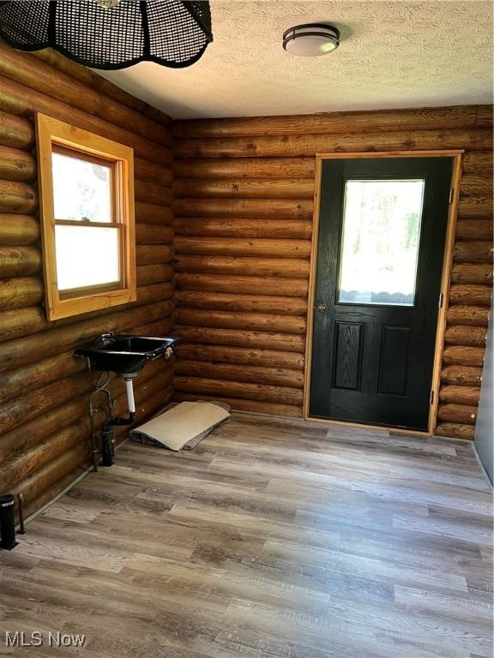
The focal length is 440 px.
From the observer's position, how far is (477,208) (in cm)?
357

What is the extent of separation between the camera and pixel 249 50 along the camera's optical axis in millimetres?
2508

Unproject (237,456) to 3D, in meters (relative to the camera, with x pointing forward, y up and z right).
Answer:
(3.48, -1.00, -0.08)

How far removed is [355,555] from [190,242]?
3.02m

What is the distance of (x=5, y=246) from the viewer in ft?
7.68

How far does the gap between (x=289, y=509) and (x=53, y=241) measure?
7.19 ft

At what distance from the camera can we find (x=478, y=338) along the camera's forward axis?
373cm

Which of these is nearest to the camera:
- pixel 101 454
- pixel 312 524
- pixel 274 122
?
pixel 312 524

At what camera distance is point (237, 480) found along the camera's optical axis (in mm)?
3129

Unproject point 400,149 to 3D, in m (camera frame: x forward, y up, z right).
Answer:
(3.67, 1.49, 1.27)

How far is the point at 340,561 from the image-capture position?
2.35 meters

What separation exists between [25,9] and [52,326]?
1883 millimetres

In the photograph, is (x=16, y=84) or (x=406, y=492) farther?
(x=406, y=492)

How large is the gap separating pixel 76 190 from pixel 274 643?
282cm

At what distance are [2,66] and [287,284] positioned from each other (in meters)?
2.64

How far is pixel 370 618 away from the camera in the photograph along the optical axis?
1997 millimetres

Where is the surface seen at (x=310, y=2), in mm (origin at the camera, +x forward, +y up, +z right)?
(2016, 1486, 287)

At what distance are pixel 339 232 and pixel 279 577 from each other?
2.76m

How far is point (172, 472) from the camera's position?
3219 mm

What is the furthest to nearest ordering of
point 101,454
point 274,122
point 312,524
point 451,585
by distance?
point 274,122 > point 101,454 > point 312,524 > point 451,585

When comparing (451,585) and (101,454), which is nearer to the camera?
(451,585)

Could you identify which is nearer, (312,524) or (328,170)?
(312,524)

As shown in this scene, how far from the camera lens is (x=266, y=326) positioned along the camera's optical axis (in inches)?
167
